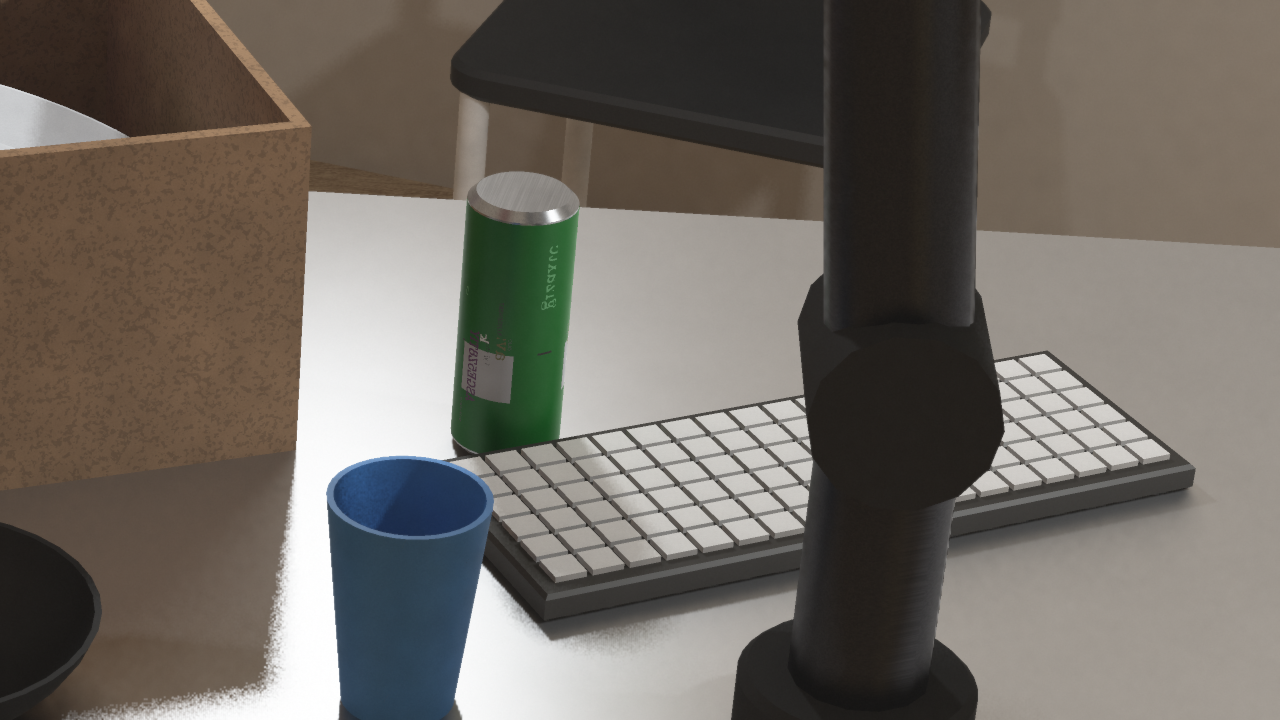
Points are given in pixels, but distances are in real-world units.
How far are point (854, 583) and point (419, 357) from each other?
16.21 inches

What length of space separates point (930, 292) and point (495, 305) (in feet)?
1.091

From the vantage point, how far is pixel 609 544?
5.394ft

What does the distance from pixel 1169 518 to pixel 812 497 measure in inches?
12.57

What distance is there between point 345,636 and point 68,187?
0.838 ft

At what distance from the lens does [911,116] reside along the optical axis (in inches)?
54.20

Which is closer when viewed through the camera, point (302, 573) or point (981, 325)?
point (981, 325)

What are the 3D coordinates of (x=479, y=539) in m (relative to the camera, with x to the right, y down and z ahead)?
(-0.066, 0.074, 1.490)

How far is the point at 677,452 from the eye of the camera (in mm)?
1723

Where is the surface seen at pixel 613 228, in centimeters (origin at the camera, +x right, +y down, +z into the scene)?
(-1.5, -7.2, 197.7)

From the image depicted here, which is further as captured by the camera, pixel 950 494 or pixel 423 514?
pixel 423 514

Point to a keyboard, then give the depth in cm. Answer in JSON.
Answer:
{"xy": [755, 486], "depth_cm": 170.0}

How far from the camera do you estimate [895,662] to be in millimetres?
1493

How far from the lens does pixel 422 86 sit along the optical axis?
4.081 metres

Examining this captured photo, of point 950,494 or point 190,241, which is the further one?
point 190,241

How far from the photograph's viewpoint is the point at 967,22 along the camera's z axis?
137.1cm

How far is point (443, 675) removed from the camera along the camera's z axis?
151.7cm

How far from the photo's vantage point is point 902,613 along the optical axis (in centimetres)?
148.2
